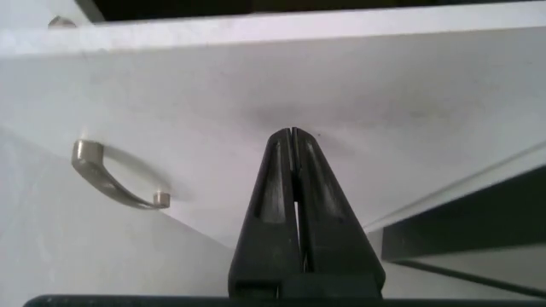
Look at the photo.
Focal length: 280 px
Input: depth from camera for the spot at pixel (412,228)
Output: 67.7 cm.
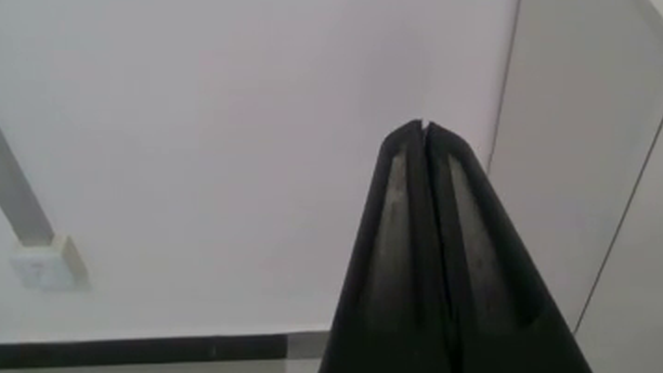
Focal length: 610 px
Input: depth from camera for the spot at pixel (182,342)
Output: 95.0 cm.
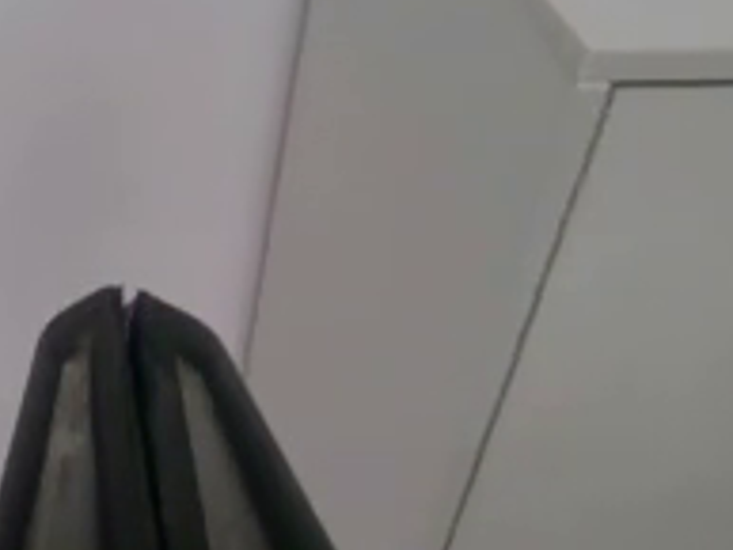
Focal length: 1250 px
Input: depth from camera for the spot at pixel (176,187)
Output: 66.5 cm.
